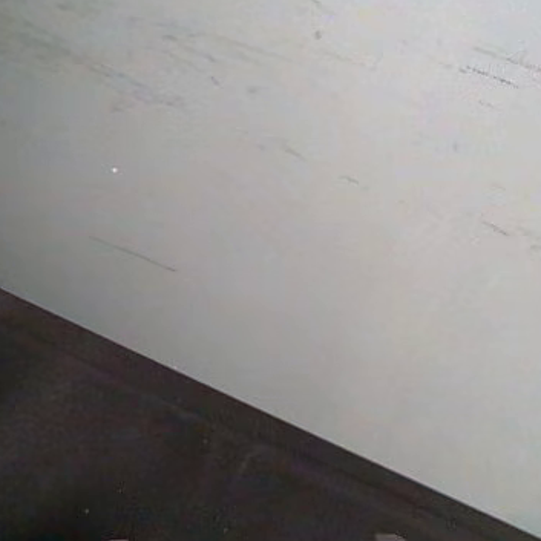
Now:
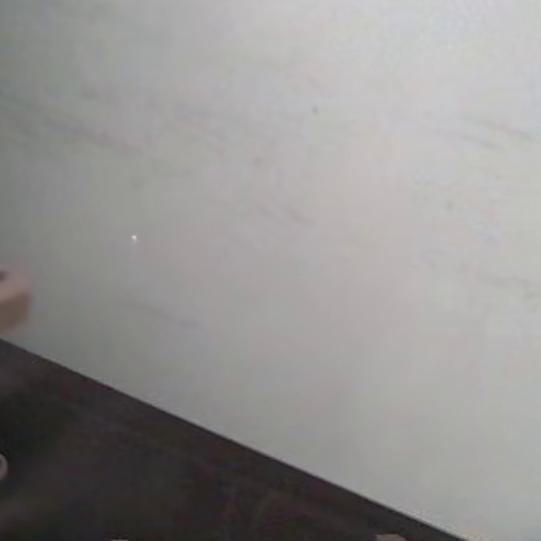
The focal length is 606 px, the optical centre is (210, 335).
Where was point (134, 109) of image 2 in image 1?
[117, 25]
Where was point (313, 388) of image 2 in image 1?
[298, 337]
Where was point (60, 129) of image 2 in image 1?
[35, 45]
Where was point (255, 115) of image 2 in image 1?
[250, 37]
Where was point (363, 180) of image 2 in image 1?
[365, 114]
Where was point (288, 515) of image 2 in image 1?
[275, 472]
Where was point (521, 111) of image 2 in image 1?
out of view
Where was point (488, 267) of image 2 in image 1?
[490, 215]
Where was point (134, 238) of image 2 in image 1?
[114, 170]
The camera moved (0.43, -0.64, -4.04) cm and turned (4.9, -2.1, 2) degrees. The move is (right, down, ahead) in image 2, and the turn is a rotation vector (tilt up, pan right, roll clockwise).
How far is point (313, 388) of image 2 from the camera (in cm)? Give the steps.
In image 1: (298, 337)
Lens distortion: small
Without the rotation = (298, 337) rotated by (-4.9, 2.1, -2) degrees = (322, 386)
Disparity in x = 322 - 313 = 9 px, too small to triangulate
Depth by eye: about 76.5 cm
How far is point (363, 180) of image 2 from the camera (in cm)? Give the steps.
In image 1: (365, 114)
Lens distortion: small
Without the rotation = (365, 114) rotated by (-4.9, 2.1, -2) degrees = (377, 164)
Disparity in y = 164 - 180 = -16 px
Pixels from centre = 164 - 335 = -171 px
Depth = (focal length * move down - pixels from centre * move ahead) / disparity = (606 * (-0.64) - (-171) * (-4.04)) / (-16) = (-387.84 - 690.84) / (-16) = -1078.68 / (-16) = 67.4 cm
